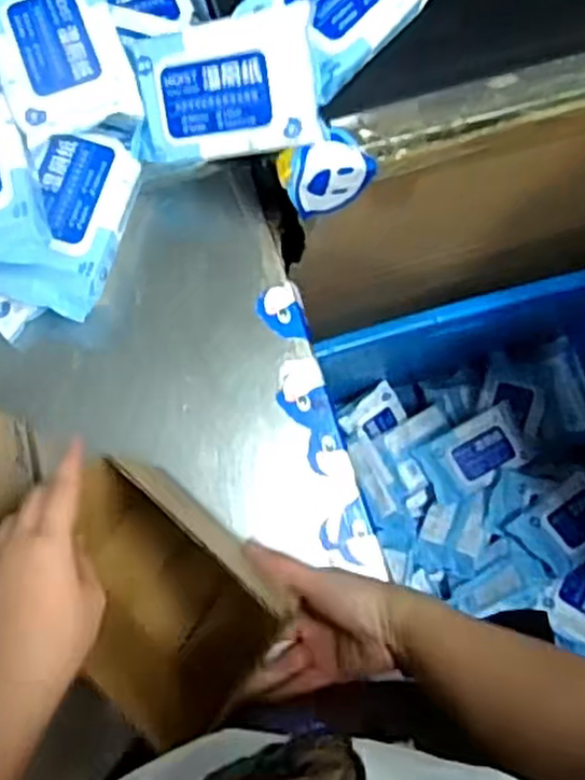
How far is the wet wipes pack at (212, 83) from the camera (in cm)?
61.9
